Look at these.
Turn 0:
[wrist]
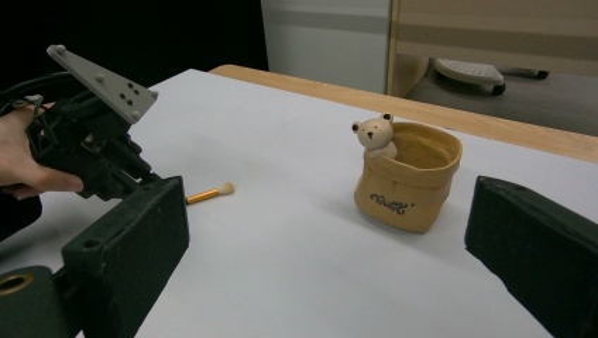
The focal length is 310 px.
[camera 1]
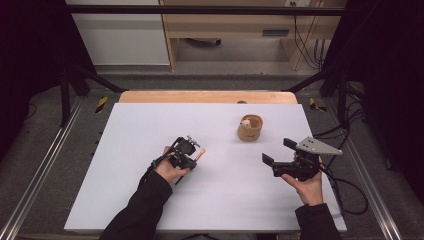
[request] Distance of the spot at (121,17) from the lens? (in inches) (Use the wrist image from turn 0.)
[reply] 49.6 in.
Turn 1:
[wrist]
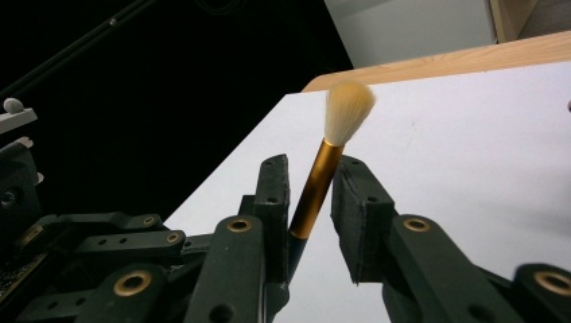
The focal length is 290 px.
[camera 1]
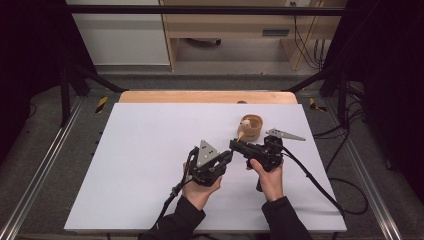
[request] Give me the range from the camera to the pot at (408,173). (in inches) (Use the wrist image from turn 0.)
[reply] 9.3 in.
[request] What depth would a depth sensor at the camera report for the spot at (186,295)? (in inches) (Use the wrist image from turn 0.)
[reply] 9.9 in.
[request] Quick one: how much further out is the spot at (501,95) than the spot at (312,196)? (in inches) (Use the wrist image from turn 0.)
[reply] 53.8 in.
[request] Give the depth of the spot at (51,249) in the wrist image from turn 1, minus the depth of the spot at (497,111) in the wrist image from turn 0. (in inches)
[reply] -57.0 in.
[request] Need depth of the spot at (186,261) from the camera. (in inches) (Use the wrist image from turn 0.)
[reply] 11.0 in.
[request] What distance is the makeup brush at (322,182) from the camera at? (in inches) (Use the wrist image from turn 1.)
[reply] 3.3 in.
